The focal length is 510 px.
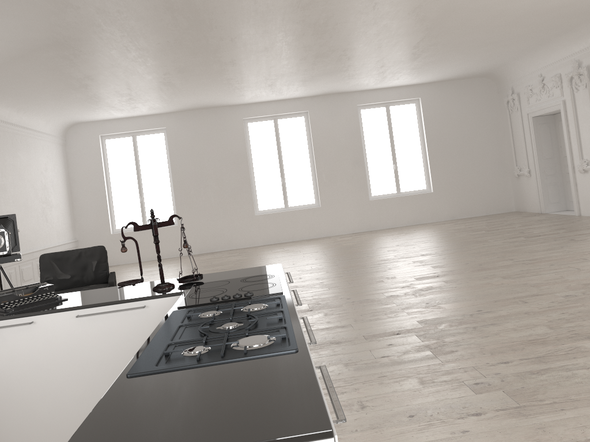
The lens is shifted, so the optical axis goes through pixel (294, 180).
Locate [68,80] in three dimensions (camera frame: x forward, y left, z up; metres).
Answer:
(9.11, 4.05, 1.78)

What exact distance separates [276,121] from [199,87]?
330 cm

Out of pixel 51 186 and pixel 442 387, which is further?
pixel 51 186

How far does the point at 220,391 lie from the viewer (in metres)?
1.31

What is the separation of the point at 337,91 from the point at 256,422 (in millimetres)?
12786

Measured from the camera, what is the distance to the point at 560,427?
2593 mm

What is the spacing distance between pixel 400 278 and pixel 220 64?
5058mm

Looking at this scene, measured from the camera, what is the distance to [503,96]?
14.0 m

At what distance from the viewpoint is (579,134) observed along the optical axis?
1094 centimetres

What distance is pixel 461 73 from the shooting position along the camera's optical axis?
1329 cm

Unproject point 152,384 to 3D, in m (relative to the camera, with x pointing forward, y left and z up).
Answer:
(1.42, 0.40, -0.57)

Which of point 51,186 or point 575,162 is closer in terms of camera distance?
point 575,162

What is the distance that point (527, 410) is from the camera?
2.81m

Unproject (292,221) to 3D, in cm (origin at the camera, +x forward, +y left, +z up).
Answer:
(1370, 7, -110)

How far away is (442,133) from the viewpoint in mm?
14055

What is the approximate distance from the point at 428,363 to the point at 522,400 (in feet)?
2.72

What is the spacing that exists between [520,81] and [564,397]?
11539 mm

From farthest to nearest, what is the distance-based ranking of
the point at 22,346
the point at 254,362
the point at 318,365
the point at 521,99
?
the point at 521,99 → the point at 318,365 → the point at 22,346 → the point at 254,362

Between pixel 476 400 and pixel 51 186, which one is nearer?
pixel 476 400

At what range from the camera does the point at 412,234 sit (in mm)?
11734

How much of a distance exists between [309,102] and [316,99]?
219mm

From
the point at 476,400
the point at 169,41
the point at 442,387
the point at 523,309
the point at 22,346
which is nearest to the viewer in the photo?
the point at 22,346

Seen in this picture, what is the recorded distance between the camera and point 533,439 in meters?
2.52
